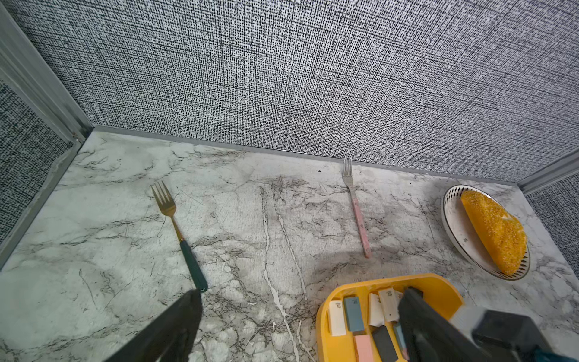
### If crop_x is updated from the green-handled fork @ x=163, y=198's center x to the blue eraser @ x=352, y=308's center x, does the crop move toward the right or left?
right

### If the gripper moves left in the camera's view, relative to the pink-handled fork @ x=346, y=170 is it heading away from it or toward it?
away from it

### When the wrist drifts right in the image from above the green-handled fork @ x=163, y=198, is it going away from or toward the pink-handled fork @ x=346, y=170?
toward

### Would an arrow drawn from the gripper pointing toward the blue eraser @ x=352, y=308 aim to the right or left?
right

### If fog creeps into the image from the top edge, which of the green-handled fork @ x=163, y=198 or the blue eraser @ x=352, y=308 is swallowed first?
the green-handled fork

